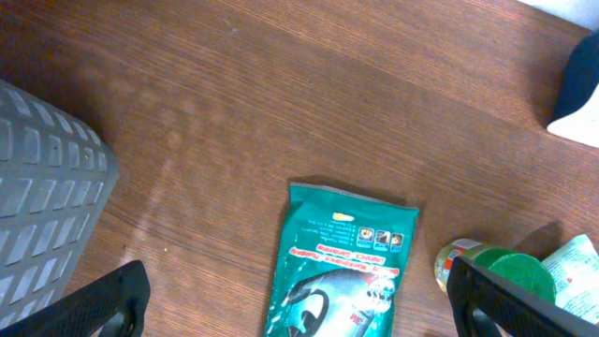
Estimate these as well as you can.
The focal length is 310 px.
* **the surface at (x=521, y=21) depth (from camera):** 37.0 centimetres
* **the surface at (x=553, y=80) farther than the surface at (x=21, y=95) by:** 16.5 centimetres
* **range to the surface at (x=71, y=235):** 26.6 centimetres
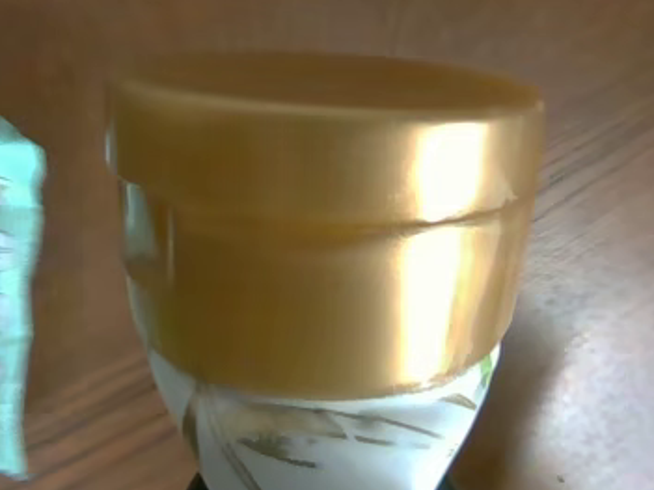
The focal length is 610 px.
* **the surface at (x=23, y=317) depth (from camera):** 19.0 centimetres
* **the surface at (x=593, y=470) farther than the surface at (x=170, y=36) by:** 10.9 centimetres
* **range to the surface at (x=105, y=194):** 21.8 centimetres
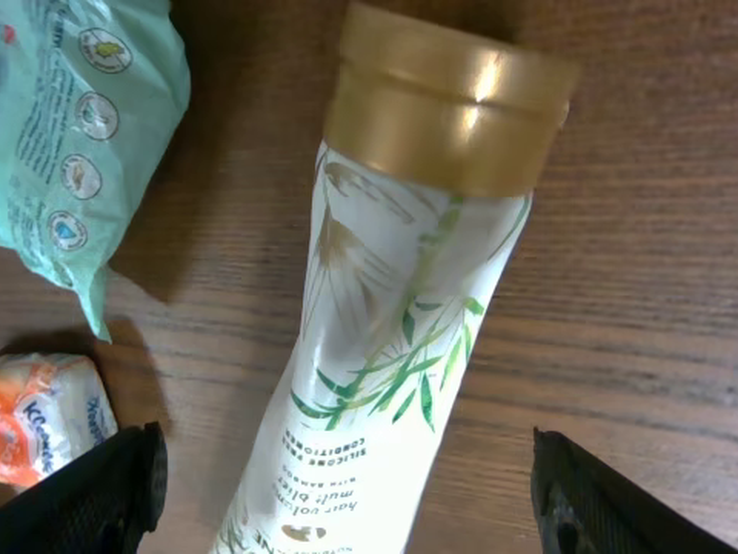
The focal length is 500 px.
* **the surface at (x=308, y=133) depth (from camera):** 14.9 centimetres
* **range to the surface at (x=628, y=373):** 13.8 centimetres
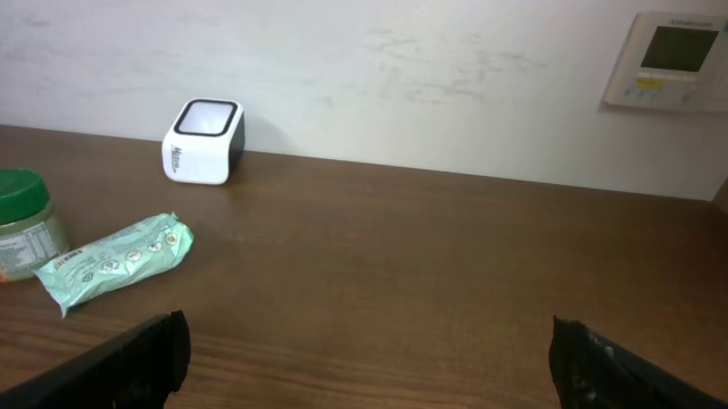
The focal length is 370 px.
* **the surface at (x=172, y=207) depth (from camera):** 46.0 centimetres
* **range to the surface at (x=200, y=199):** 48.3 centimetres
